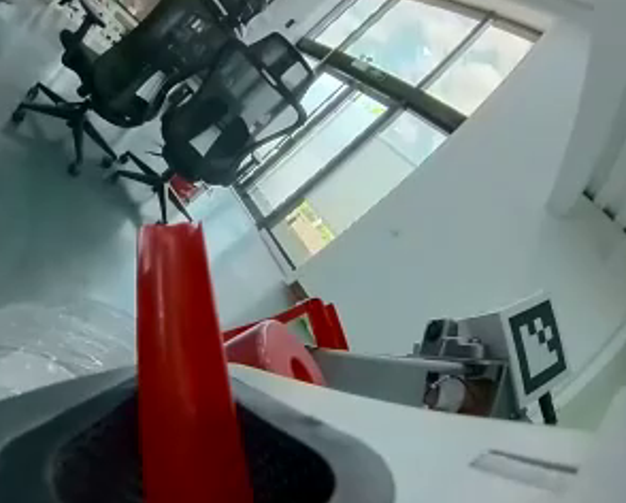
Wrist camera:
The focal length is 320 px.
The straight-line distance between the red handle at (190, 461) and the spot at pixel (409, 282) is 125.1 inches.
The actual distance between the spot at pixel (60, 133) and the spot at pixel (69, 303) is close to 41.9 inches.
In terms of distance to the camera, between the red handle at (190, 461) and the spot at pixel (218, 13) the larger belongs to the spot at pixel (218, 13).
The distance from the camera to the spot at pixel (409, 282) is 122.4 inches.
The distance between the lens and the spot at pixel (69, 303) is 28.4 inches.
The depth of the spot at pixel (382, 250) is 130.1 inches.
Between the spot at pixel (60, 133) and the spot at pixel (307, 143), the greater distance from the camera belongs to the spot at pixel (307, 143).
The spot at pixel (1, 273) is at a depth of 21.6 inches.
